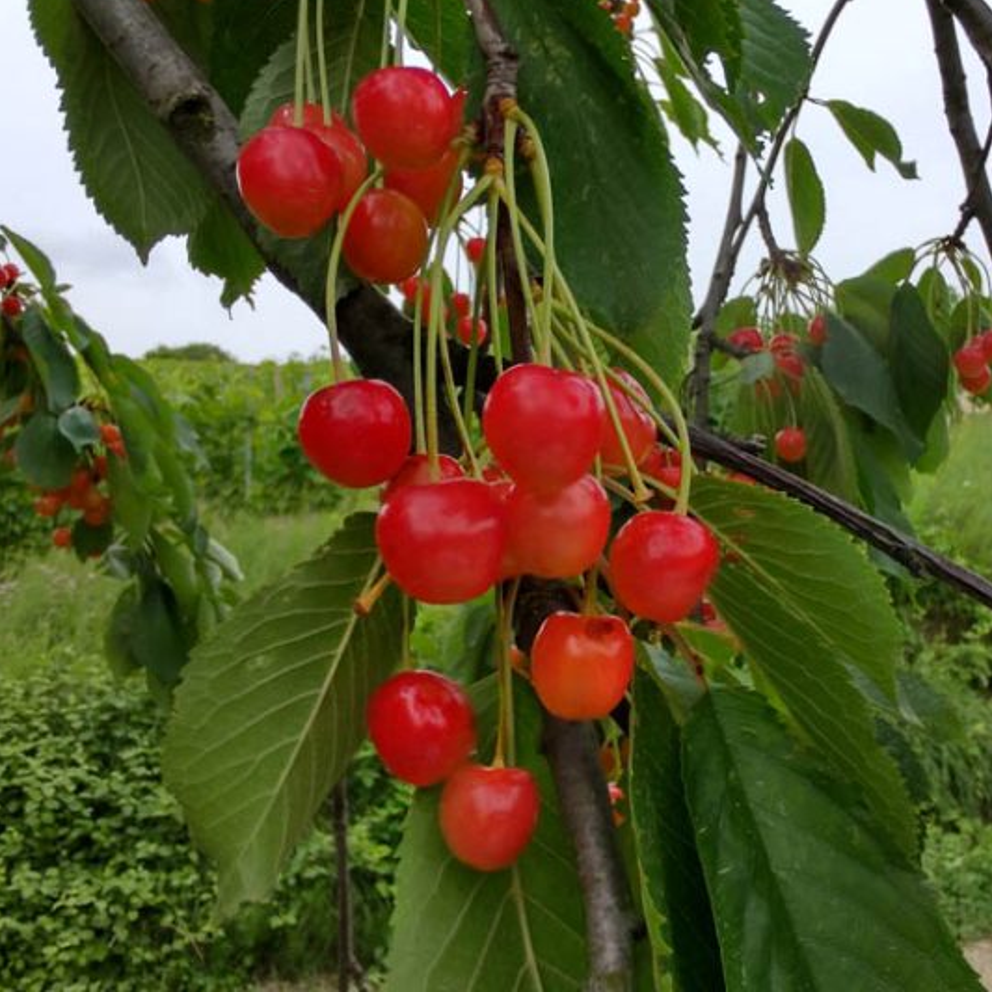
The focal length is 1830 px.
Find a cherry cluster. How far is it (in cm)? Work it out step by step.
Location: (499, 546)
Endpoints: (499, 866), (514, 367)
Size in pixels = sqrt((514 - 499)^2 + (866 - 367)^2) = 499 px
Actual size: about 8.7 cm
Depth = focal length * actual size / size in pixels = 1830 * 8.7 / 499 = 31.9 cm
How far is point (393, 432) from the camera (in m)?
0.330
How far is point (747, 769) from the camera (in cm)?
33.0
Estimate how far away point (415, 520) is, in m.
0.310
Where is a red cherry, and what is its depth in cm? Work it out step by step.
Location: (544, 425)
Endpoints: (520, 363), (566, 482)
Size in pixels = sqrt((566 - 520)^2 + (482 - 363)^2) = 128 px
Actual size: about 2.1 cm
Depth = focal length * actual size / size in pixels = 1830 * 2.1 / 128 = 30.0 cm
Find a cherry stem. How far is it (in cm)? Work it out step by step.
Location: (542, 209)
Endpoints: (520, 107), (549, 337)
Size in pixels = sqrt((549 - 520)^2 + (337 - 107)^2) = 232 px
Actual size: about 4.1 cm
Depth = focal length * actual size / size in pixels = 1830 * 4.1 / 232 = 32.3 cm
